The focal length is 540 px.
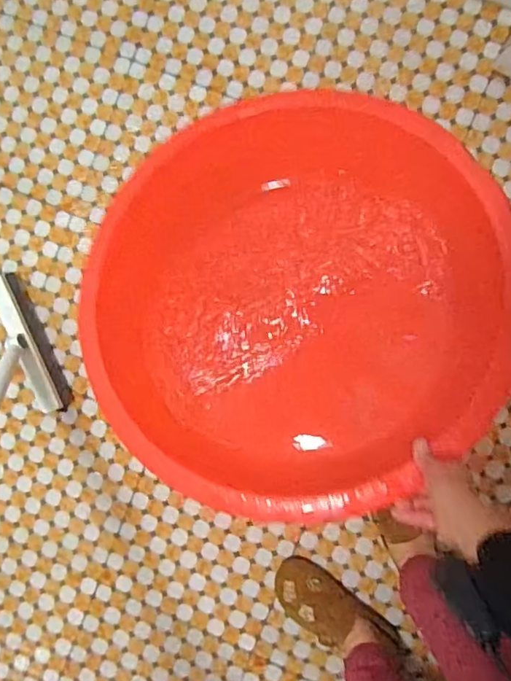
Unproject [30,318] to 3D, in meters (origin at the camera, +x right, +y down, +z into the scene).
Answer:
(-0.415, -0.041, 0.961)

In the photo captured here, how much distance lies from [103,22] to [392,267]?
68.0 cm

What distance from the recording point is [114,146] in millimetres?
946

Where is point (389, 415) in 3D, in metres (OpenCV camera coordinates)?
(0.206, 0.114, 0.876)

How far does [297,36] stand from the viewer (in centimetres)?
92.6

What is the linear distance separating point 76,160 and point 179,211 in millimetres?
241

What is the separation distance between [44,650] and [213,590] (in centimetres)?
33.5

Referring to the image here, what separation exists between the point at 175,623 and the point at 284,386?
0.478 metres

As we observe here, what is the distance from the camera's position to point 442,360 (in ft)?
2.783

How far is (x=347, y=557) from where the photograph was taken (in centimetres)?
98.0

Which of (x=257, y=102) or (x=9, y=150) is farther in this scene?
(x=9, y=150)

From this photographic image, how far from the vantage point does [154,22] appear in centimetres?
92.6

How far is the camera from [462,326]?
0.832 metres

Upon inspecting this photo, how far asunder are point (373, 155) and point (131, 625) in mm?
910

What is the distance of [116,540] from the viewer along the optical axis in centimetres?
98.6

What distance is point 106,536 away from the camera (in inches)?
38.86

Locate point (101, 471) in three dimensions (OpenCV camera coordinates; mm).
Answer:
(-280, 235, 974)

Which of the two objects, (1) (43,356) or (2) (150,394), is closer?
(2) (150,394)

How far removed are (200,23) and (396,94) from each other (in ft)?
1.219

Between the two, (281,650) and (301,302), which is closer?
(301,302)

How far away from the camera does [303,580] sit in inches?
37.17
